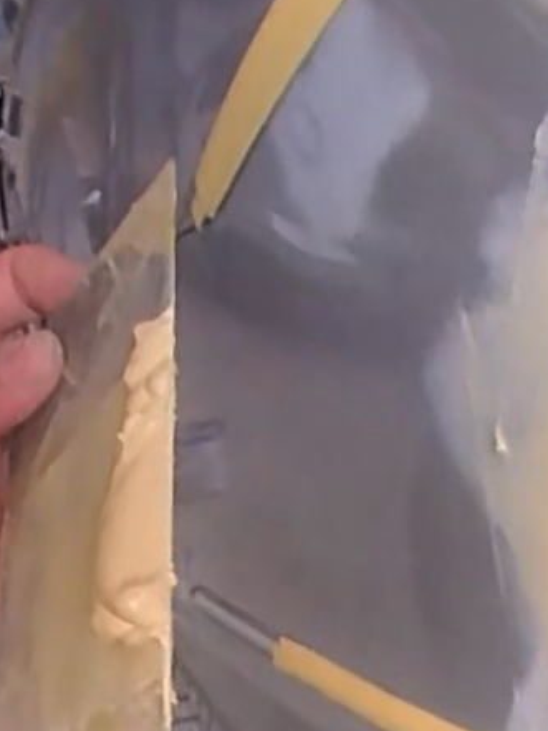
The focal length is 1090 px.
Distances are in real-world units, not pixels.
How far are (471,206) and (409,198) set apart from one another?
2.1 cm

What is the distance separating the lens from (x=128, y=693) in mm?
215

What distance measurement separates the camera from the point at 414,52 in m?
0.295

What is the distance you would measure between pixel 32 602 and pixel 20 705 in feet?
0.083

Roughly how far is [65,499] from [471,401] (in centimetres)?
11.1

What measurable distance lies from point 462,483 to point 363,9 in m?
0.131

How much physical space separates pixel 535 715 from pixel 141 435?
0.142 m

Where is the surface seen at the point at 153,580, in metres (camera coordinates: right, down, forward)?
(-0.024, 0.043, 0.213)

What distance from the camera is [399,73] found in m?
0.301

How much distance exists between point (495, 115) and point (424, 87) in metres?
0.024

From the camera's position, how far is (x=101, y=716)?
8.64 inches

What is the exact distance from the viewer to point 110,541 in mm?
221

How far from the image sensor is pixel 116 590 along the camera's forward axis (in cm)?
21.3

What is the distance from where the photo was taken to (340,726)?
0.391 metres

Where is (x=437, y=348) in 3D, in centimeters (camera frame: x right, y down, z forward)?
(4.5, -0.4, 30.5)

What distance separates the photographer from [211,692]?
2.197 feet

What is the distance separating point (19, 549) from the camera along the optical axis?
10.64 inches

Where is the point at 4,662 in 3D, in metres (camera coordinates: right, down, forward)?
(-0.066, 0.072, 0.258)
